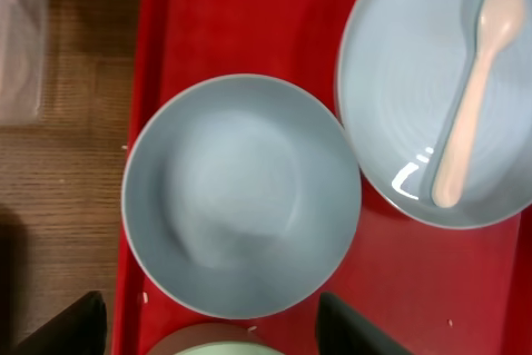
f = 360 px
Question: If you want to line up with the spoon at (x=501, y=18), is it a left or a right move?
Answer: right

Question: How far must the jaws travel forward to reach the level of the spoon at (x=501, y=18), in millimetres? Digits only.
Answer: 187

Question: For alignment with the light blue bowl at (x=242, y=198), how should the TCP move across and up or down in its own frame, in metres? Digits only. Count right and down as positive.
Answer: (0.018, 0.035)

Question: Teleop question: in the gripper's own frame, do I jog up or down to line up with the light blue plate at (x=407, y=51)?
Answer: up

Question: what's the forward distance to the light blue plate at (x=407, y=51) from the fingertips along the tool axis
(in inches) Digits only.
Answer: 6.9

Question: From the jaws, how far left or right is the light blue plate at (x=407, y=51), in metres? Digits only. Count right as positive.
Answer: 0.125

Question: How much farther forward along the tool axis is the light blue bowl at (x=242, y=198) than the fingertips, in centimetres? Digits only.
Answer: 12.5

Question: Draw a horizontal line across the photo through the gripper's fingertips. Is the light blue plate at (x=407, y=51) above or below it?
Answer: above

